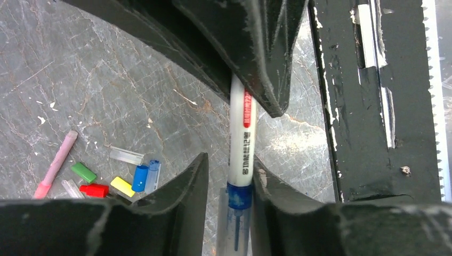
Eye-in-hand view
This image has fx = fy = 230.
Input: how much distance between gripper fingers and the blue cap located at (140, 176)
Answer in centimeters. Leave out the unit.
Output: 17.6
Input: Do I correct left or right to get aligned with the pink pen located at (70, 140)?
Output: left
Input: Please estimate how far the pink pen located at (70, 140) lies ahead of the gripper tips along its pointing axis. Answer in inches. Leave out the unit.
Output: 3.6
